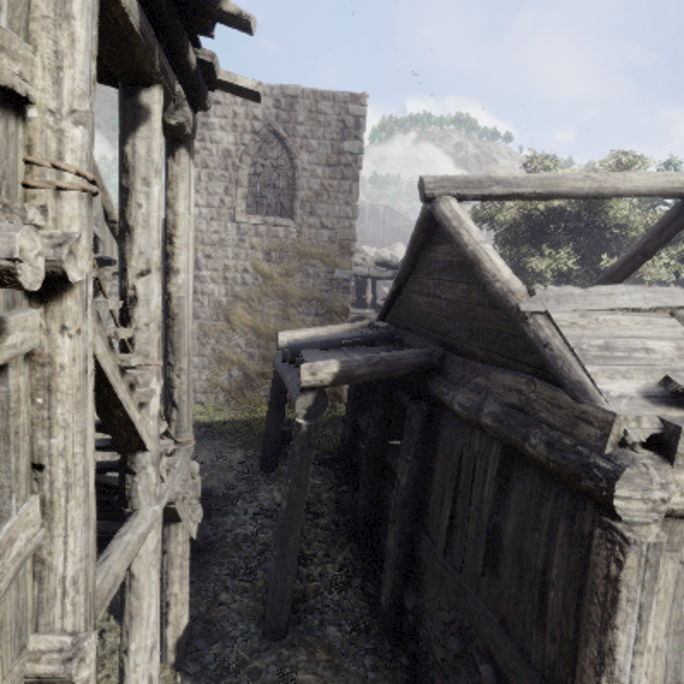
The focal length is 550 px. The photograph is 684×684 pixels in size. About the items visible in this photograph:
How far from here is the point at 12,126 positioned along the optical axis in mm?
3370

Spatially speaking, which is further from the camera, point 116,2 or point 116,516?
point 116,516

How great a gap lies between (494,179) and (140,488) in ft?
22.7

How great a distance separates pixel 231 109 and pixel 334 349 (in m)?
10.9

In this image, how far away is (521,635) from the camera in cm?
605

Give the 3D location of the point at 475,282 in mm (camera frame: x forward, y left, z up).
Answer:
(7853, -1924, 863)

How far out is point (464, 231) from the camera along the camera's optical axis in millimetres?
7972

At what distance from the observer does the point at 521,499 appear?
627 centimetres

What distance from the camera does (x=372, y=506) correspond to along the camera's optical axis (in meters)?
11.5

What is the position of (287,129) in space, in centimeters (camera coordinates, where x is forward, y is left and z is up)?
(1795, 176, 701)

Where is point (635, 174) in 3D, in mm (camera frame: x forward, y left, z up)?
(9159, -4979, 2853)

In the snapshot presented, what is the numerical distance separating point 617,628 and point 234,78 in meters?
7.51

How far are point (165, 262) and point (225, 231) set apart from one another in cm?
1039

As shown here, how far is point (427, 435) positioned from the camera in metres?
9.24

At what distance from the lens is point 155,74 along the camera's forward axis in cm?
564

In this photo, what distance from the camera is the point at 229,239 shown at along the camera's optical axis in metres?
18.3

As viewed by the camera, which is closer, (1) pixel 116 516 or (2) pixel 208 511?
(1) pixel 116 516

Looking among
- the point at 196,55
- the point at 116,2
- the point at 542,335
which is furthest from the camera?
the point at 196,55

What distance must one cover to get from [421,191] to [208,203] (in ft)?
36.3

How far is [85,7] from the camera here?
12.0ft

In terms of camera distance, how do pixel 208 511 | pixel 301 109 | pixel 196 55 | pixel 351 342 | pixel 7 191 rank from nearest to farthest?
pixel 7 191 < pixel 196 55 < pixel 351 342 < pixel 208 511 < pixel 301 109

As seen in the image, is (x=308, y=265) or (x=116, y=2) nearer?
(x=116, y=2)

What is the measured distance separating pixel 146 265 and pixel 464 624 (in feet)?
19.9
